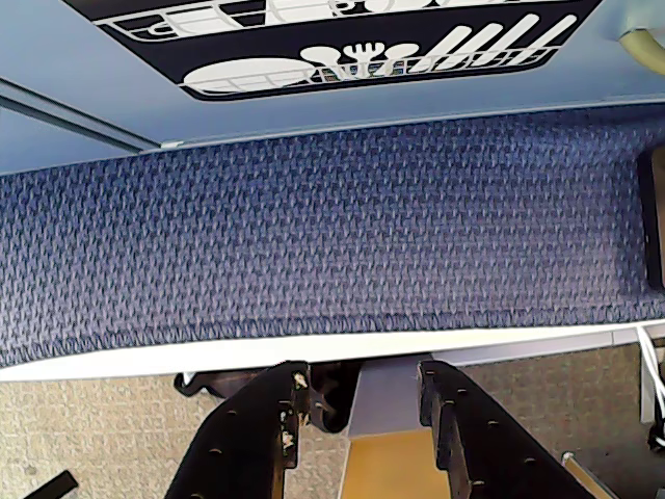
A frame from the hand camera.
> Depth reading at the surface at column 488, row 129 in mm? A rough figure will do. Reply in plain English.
From where the picture was taken, the surface at column 488, row 129 is about 261 mm away.
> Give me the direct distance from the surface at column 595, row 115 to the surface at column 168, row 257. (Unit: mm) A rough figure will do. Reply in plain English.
The direct distance between the surface at column 595, row 115 and the surface at column 168, row 257 works out to 175 mm.
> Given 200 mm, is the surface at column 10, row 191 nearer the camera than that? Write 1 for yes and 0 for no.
0
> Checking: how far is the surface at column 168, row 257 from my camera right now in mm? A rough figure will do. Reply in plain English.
The surface at column 168, row 257 appears at a camera distance of 264 mm.
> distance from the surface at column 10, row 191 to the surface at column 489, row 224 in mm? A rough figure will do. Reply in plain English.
The direct distance between the surface at column 10, row 191 and the surface at column 489, row 224 works out to 188 mm.
